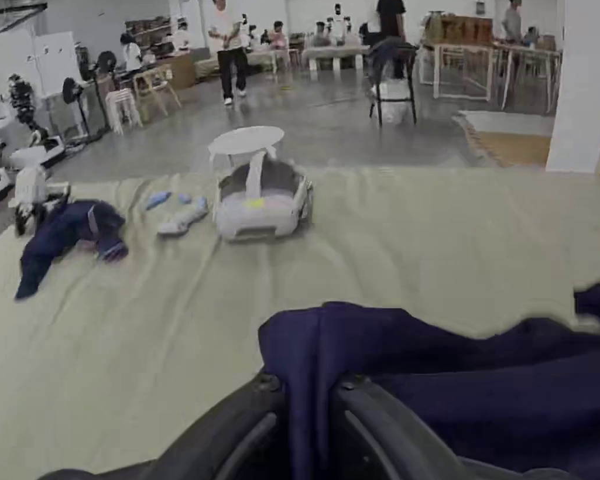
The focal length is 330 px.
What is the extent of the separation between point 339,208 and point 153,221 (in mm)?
449

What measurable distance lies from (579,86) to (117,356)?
1.560 meters

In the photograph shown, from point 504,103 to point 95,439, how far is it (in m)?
4.435

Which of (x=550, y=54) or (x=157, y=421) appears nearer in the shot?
(x=157, y=421)

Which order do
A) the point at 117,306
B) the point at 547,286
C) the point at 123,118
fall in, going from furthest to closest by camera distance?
the point at 123,118
the point at 117,306
the point at 547,286

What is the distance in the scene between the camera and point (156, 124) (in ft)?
12.456

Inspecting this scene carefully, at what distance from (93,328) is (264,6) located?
23.285ft

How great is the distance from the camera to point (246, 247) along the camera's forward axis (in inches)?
25.07

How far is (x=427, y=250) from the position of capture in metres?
0.579

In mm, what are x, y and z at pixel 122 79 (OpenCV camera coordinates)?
(-2666, -2354, 4115)

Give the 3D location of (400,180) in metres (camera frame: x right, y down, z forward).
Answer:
(0.258, -0.154, 0.823)

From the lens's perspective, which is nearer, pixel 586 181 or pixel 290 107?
pixel 586 181

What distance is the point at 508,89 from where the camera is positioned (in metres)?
3.507

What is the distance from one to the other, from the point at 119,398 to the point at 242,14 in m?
7.300

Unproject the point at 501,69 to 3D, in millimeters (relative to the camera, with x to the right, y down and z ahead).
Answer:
(2667, -2240, 3489)

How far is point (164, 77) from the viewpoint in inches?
170.46

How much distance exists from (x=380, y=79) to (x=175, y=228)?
2.550 metres

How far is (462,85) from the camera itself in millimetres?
4094

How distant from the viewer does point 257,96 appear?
4455mm

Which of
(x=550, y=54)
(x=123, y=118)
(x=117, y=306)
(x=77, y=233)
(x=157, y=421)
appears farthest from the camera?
(x=123, y=118)

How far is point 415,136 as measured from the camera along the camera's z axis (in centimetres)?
255.4

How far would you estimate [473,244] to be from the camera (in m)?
0.574

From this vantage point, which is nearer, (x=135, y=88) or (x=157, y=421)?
(x=157, y=421)
